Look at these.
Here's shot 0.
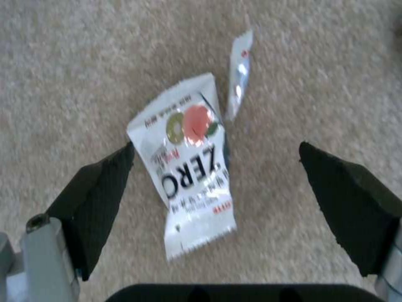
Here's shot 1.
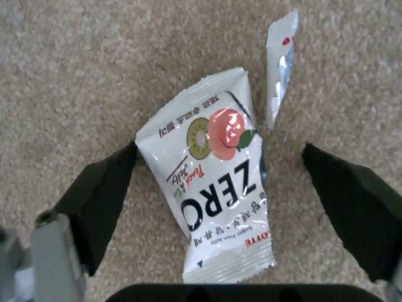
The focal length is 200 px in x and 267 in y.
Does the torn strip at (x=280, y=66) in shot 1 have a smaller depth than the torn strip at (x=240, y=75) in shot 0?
yep
